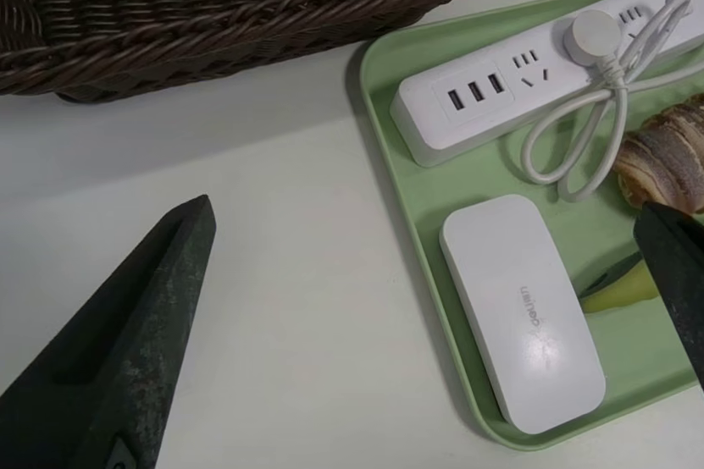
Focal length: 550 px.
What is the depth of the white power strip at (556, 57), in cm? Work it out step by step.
True size ≈ 4.8 cm
Edge pixels: (542, 25), (573, 94)
Apparent size = √((573 - 542)² + (94 - 25)²) = 76 px
Depth = focal length × true size / apparent size = 550 × 4.8 / 76 = 34.7 cm
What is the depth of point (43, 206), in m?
0.31
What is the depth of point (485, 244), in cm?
30.8
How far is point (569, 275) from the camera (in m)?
0.34
